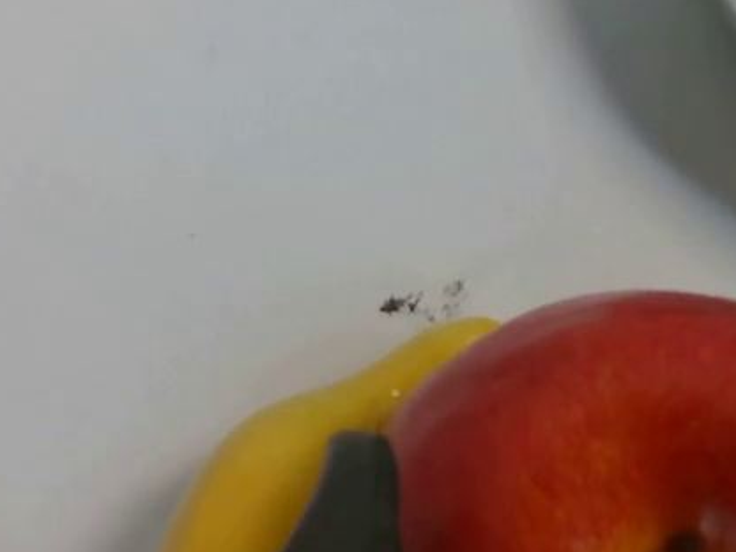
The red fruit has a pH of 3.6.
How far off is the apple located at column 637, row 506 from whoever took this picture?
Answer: 0.115 m.
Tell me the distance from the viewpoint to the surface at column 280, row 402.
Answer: 0.198 m.
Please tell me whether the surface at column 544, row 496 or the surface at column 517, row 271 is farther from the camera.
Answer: The surface at column 517, row 271.
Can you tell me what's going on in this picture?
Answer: A close-up shows a shiny red apple-like fruit beside a curved yellow object on a pale surface, with a dark gripper part between them and a blurry grey curved shape in the top right corner.
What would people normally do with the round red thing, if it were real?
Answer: People would normally eat it as a snack or use it in cooking.
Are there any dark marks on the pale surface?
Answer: Yes, a few small ones.
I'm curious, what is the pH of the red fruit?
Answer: A pH of 3.6.
